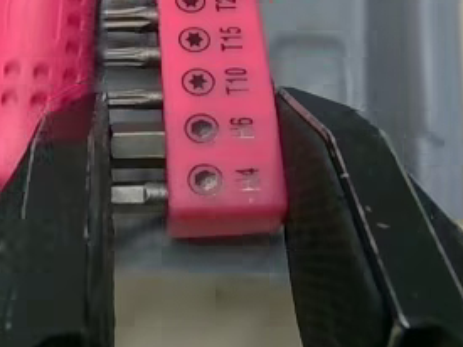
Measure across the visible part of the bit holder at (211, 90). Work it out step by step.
True span ≈ 1.5 cm
Edges: (162, 93), (272, 88)
Span in pixels = √((272 − 162)² + (93 − 88)²) = 110 px
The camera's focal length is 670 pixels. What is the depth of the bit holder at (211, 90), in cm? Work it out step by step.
Depth = focal length × true span ÷ span in pixels = 670 × 1.5 ÷ 110 = 9.1 cm
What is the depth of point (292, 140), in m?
0.085
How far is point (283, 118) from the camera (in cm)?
8.9
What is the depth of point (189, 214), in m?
0.086
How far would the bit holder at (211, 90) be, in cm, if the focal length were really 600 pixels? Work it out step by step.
Depth = focal length × true span ÷ span in pixels = 600 × 1.5 ÷ 110 = 8.2 cm
